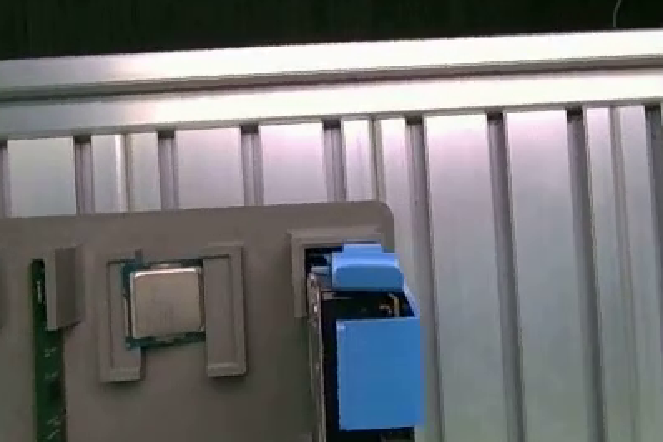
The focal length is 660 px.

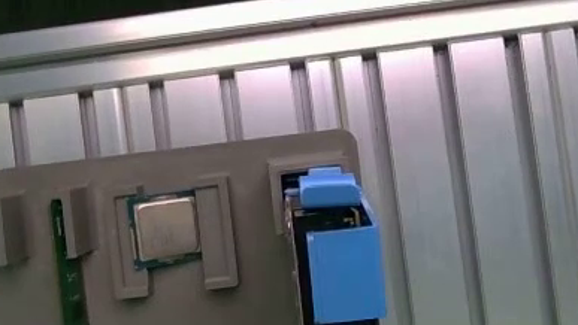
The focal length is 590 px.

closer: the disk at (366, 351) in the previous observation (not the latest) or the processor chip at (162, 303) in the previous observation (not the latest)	the disk
